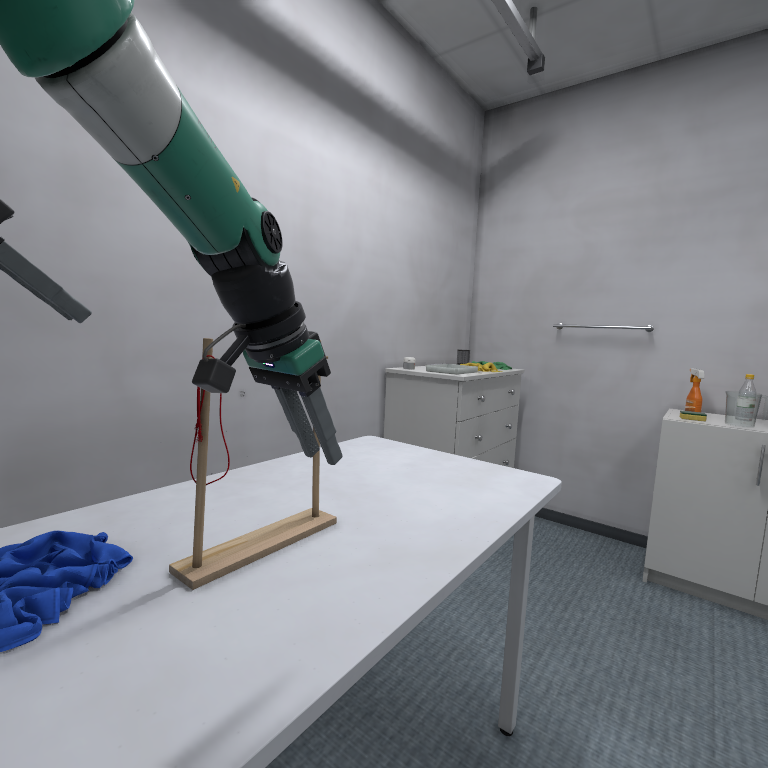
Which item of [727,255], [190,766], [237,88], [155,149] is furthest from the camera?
[727,255]

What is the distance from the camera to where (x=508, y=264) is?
2.783 meters

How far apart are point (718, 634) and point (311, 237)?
7.479ft

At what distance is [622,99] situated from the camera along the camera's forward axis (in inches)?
92.18

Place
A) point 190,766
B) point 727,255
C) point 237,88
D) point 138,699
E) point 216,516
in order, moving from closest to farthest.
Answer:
point 190,766 → point 138,699 → point 216,516 → point 237,88 → point 727,255

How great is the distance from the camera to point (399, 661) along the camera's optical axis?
1.495 m

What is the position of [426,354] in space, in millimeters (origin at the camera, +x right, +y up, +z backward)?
(253, 176, -2559)

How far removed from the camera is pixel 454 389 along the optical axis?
2006 mm

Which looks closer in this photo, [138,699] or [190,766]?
[190,766]

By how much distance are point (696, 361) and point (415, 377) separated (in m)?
1.463

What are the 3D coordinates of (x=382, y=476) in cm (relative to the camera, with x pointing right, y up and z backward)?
(-0.4, -24.7, -115.0)

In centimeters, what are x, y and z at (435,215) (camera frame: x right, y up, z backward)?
(29.6, 97.0, -247.5)

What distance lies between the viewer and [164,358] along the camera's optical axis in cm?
133.5

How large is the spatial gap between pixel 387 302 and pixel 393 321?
0.365 feet

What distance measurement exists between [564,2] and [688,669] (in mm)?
2716

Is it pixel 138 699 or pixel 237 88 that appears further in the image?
pixel 237 88

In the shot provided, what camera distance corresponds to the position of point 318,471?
33.15 inches

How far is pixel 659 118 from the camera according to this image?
7.372 feet

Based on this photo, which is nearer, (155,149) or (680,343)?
(155,149)

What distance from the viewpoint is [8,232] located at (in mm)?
1014

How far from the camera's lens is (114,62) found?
232 millimetres

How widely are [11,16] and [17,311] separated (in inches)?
43.14

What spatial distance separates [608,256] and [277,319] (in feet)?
8.339
